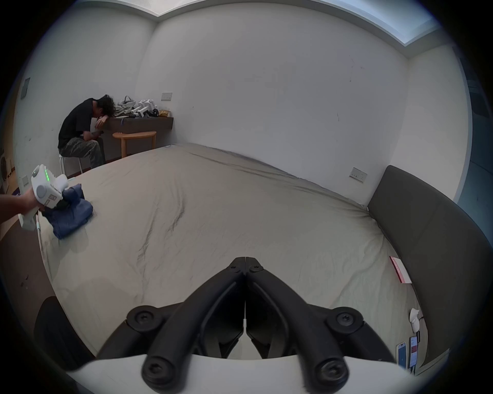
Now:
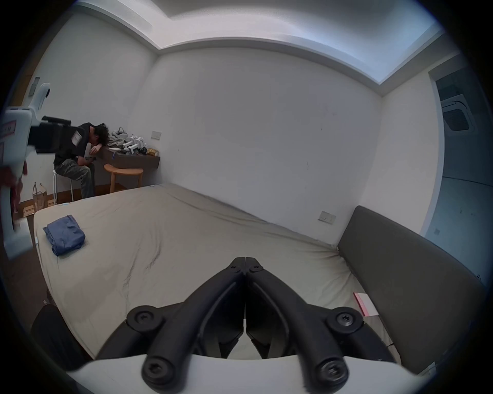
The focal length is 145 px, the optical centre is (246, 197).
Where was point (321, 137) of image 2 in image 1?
[351, 88]
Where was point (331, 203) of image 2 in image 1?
[363, 159]
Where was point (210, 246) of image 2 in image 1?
[242, 200]
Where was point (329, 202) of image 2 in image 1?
[360, 158]
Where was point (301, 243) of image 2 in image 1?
[333, 200]
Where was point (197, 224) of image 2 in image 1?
[223, 177]
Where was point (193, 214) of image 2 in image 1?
[217, 168]
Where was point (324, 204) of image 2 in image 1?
[356, 160]
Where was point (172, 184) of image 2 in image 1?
[189, 143]
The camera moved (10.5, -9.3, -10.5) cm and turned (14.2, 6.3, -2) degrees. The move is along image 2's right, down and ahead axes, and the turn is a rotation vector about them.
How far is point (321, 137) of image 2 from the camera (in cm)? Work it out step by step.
Match in image 1: (351, 88)
Lens distortion: too large to triangulate
Estimated depth ≈ 121.2 cm
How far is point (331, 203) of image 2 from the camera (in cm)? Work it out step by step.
Match in image 1: (363, 159)
Lens distortion: too large to triangulate
Estimated depth ≈ 129.3 cm
